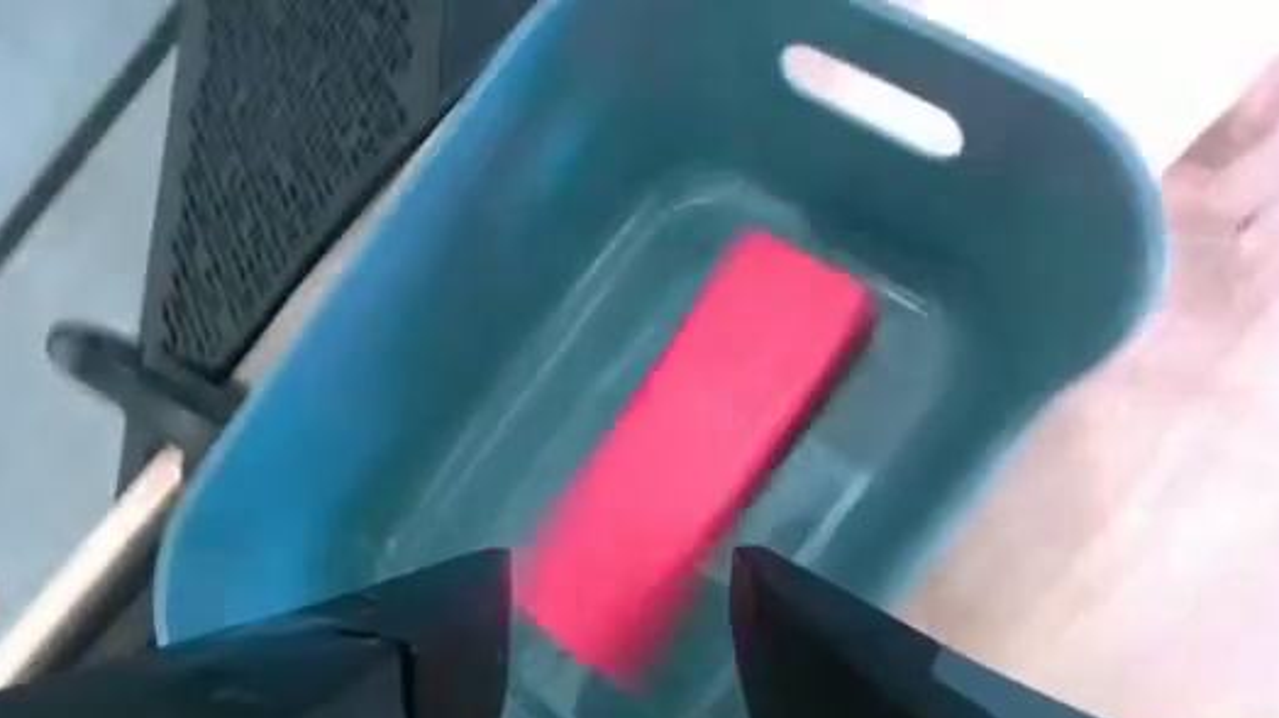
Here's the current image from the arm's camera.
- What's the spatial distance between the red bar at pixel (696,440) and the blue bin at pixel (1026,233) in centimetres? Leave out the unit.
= 7
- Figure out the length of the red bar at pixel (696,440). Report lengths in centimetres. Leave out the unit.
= 10
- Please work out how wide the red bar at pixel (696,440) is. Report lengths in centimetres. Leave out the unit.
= 3
